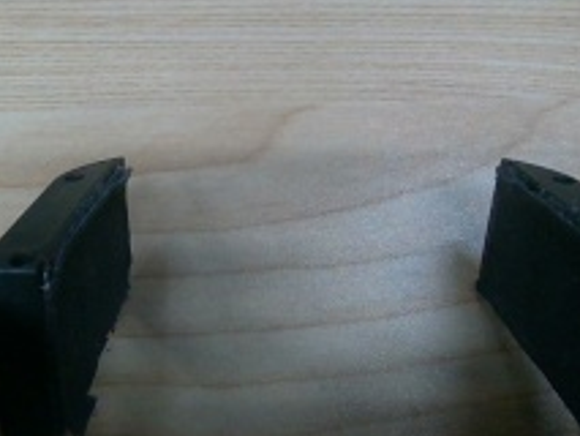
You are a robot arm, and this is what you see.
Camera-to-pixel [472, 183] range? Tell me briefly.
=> About 11.8 centimeters from the camera.
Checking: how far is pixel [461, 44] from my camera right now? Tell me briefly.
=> It's about 13.4 centimeters away.
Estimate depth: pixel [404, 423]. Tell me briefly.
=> About 9.8 centimeters from the camera.
